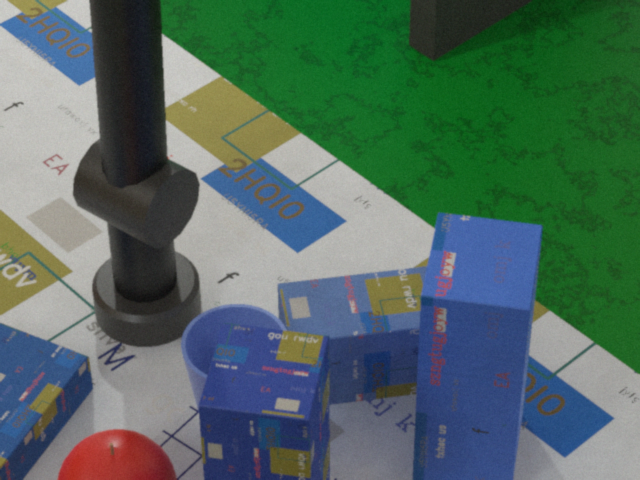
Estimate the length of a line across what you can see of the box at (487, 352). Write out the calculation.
Real size ≈ 7.3 cm
Endpoints: (419, 345), (528, 357)
Size in the image = √((528 − 419)² + (357 − 345)²) = 110 px
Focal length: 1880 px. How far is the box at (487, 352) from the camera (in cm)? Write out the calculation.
Distance = focal length × real size ÷ size in the image = 1880 × 7.3 ÷ 110 = 124.8 cm
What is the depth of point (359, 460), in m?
1.365
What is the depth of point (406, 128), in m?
2.625
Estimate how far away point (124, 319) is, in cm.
142.4
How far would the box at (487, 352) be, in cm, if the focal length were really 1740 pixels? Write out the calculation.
Distance = focal length × real size ÷ size in the image = 1740 × 7.3 ÷ 110 = 115.5 cm
